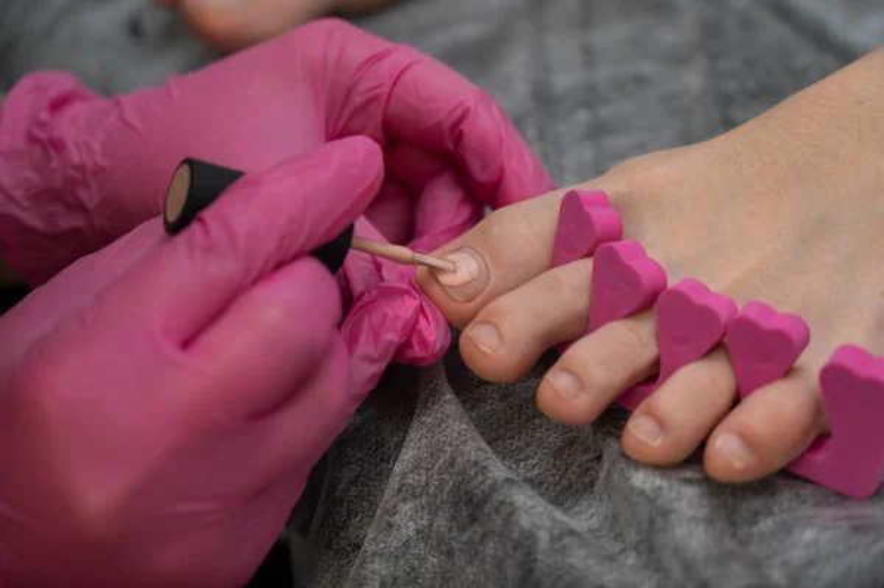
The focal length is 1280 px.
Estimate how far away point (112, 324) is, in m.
0.313
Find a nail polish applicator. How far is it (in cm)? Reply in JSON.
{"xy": [218, 179], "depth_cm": 33.2}
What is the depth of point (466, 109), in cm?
42.5
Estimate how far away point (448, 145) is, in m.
0.431
